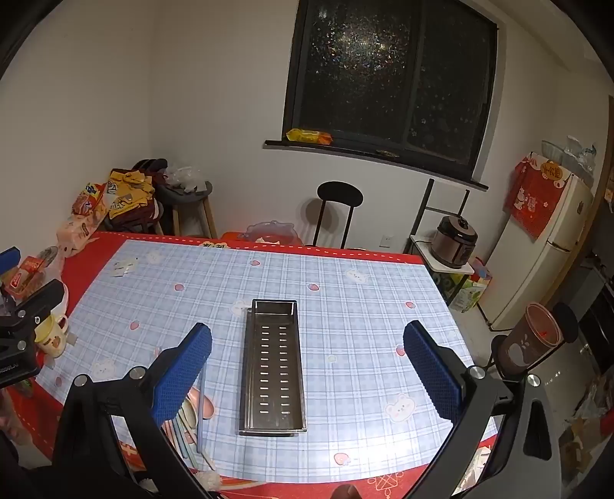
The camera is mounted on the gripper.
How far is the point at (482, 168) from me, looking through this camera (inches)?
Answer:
50.2 in.
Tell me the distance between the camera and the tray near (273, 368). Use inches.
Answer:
Depth: 16.3 in.
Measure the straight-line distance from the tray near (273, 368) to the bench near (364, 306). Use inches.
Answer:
Straight line: 10.9 in.
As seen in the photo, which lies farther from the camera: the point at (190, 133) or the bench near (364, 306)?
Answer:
It's the point at (190, 133).
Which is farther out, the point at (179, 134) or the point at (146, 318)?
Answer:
The point at (179, 134) is more distant.
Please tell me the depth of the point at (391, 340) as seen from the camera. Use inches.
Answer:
I'd estimate 19.4 in.
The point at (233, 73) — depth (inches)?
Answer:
Depth: 37.7 in.
